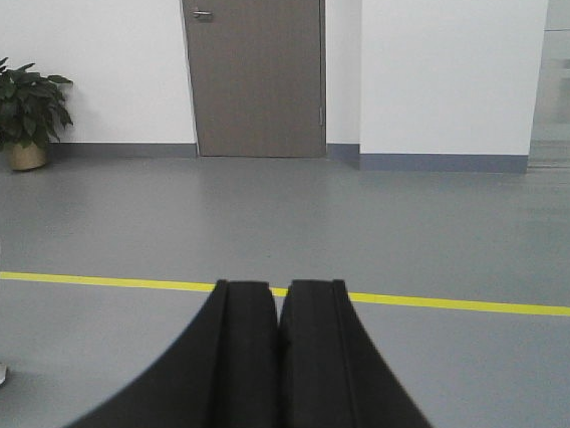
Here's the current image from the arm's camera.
Question: What distance separates pixel 234,372 from the camera? I need it in metres.
Answer: 0.10 metres

Question: Distance, pixel 187,23 to pixel 187,337? I need it in metres.
Answer: 3.41 metres

Question: So how far is pixel 397,153 from pixel 518,257? I need it in metres.
Answer: 1.19 metres

Question: Calculate the distance from pixel 234,372 to pixel 73,138. I need it in metres.
Answer: 3.96 metres

Question: Distance of pixel 518,257 from camera < 1.4 metres?
Answer: no

